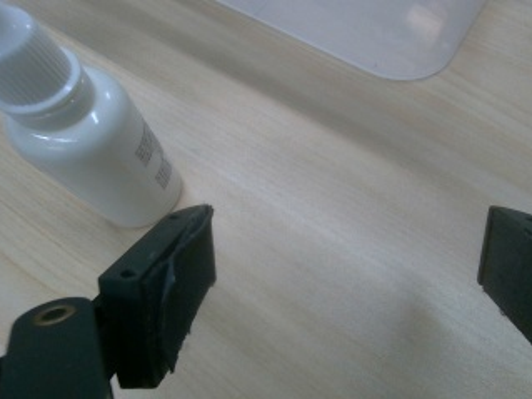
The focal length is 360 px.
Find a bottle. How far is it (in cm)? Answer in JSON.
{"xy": [85, 142], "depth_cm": 8.9}
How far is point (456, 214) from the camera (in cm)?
13.7
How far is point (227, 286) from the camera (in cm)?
12.5
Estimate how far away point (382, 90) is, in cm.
16.0
